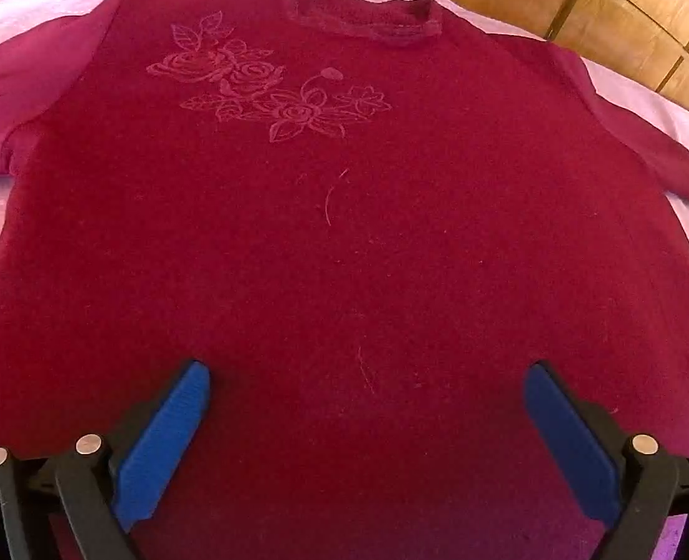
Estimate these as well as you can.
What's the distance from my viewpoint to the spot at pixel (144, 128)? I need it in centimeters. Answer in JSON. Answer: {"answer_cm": 15.3}
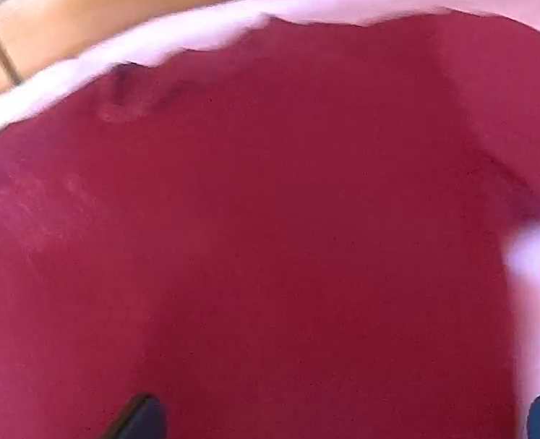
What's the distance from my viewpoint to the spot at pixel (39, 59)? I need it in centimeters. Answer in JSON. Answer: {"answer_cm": 62.5}
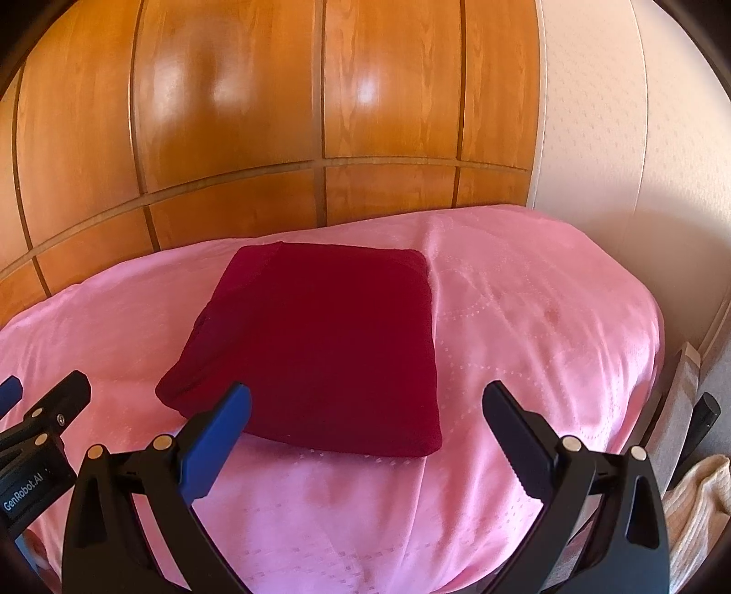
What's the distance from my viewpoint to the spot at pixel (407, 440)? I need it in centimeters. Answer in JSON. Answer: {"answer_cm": 18.2}
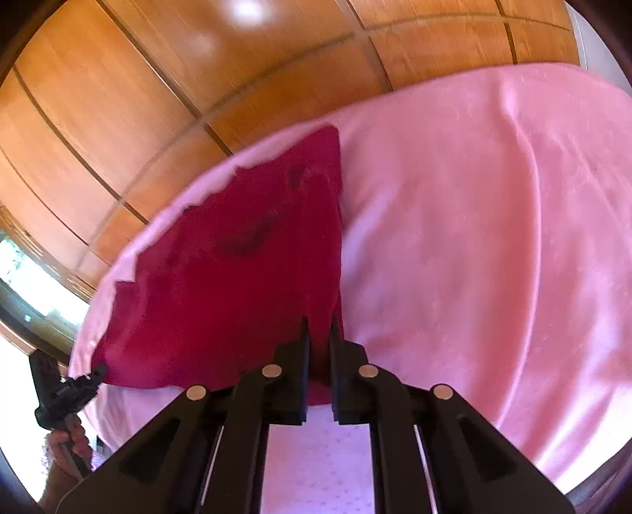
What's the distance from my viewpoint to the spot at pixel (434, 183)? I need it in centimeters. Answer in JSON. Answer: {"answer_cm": 18.8}
